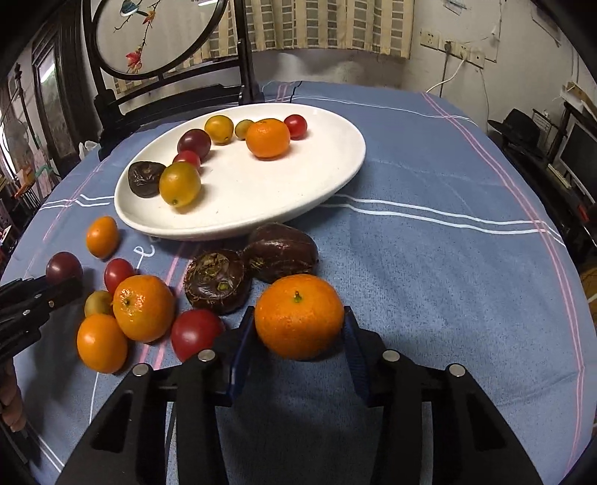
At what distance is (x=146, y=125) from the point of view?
1.262ft

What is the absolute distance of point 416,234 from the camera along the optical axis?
16.3 cm

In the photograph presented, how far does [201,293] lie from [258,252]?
42 mm

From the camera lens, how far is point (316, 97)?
37.9cm

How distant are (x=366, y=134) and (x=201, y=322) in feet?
0.959

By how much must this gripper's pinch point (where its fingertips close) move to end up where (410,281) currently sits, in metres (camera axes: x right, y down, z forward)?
(0.072, -0.018, 0.010)

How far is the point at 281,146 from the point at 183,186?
10.5cm

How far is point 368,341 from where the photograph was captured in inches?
3.42

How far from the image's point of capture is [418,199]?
0.616ft

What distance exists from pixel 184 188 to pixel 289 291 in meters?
0.125

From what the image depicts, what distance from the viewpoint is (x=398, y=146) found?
250 millimetres

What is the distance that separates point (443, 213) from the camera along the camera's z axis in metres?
0.175

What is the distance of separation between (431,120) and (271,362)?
445mm

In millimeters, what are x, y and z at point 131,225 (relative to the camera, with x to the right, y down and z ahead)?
(-121, -20, 132)

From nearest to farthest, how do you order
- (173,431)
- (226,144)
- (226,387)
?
(226,387) < (173,431) < (226,144)

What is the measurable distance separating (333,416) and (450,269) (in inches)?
4.97

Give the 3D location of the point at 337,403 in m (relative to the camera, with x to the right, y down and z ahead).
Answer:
(0.019, 0.077, 0.098)

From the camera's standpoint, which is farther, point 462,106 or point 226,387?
point 462,106

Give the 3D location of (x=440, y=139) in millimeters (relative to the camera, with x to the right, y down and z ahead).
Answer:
(213, -174, 269)

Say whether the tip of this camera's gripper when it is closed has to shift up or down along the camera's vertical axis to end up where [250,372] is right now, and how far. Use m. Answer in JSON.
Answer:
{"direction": "down", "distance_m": 0.027}

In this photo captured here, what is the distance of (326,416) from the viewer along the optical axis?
94 millimetres

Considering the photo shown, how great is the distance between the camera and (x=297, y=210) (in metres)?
0.138

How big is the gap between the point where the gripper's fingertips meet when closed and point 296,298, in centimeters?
3.2

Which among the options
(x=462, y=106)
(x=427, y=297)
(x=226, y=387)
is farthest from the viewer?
(x=462, y=106)

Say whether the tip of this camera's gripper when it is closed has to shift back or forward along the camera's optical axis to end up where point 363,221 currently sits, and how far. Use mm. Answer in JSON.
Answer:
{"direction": "forward", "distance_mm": 45}

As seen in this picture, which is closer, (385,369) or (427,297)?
(385,369)

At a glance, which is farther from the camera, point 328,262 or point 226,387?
point 328,262
